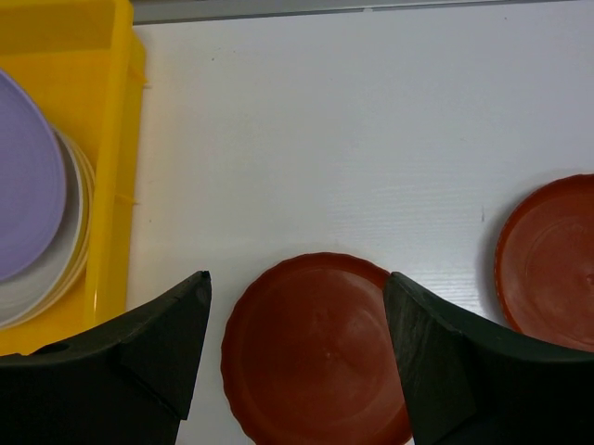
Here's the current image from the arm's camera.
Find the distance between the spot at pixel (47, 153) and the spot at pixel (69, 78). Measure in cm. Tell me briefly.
I'd say 14.0 centimetres.

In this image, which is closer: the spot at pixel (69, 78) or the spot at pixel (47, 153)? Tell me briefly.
The spot at pixel (47, 153).

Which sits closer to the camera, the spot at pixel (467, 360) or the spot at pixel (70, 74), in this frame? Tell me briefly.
Closer: the spot at pixel (467, 360)

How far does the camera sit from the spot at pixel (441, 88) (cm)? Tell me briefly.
Looks like 34.4 centimetres.

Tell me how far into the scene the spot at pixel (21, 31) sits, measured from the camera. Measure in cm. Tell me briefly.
About 35.8 centimetres from the camera.

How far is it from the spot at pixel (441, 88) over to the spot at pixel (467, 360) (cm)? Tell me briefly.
approx 32.6 centimetres

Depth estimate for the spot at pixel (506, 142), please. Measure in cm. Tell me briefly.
Close to 33.0 centimetres.

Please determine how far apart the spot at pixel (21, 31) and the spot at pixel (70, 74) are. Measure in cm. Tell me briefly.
They're about 5.2 centimetres apart.

